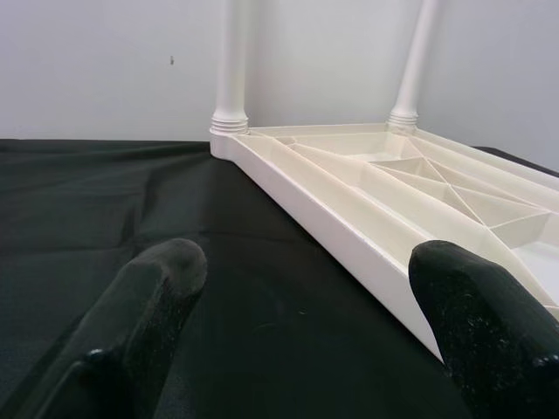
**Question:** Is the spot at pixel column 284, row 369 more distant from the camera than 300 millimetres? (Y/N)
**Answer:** N

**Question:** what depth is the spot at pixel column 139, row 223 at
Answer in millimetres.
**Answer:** The z-distance from the camera to the spot at pixel column 139, row 223 is 356 millimetres.

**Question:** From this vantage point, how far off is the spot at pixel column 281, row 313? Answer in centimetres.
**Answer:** From where the picture was taken, the spot at pixel column 281, row 313 is about 26.3 centimetres away.

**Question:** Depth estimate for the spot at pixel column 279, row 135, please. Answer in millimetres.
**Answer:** From the lens, the spot at pixel column 279, row 135 is about 534 millimetres away.

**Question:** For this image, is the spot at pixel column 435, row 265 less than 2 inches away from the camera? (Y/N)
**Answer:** N

